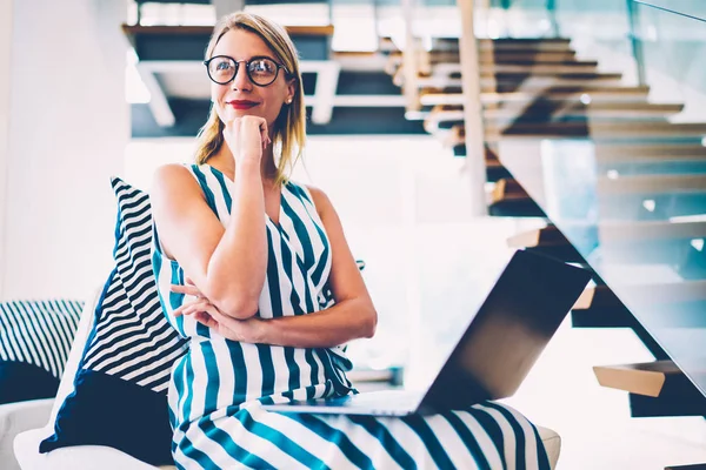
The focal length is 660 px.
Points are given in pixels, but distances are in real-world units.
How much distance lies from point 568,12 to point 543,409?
11.0 feet

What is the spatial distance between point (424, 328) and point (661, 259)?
5.15 meters

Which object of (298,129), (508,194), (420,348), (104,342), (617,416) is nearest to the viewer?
(104,342)

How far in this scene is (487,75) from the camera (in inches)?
152

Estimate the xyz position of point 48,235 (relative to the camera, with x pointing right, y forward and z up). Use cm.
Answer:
(-163, 354, 0)

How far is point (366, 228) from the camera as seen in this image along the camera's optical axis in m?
7.34

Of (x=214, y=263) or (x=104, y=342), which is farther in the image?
(x=104, y=342)

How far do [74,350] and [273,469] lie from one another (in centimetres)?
84

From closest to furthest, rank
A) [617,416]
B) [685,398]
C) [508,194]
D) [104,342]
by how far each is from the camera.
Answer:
1. [104,342]
2. [685,398]
3. [508,194]
4. [617,416]

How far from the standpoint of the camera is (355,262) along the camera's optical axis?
163cm

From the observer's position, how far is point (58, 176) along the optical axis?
3.69 m

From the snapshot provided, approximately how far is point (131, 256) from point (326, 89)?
14.7ft

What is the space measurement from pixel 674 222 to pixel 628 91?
64cm

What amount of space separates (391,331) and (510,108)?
411 centimetres

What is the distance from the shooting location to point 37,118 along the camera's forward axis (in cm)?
346

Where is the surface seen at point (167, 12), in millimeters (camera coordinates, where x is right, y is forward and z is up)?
(-1878, 6688, 2259)

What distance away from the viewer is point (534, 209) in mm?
3660

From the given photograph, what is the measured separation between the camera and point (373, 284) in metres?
7.37

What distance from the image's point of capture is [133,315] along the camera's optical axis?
145 cm

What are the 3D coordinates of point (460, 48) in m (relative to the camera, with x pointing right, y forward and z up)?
(0.71, 4.36, 1.23)

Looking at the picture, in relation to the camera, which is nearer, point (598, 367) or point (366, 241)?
point (598, 367)

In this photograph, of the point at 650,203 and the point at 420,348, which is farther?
the point at 420,348

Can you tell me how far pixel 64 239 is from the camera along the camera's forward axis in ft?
12.2
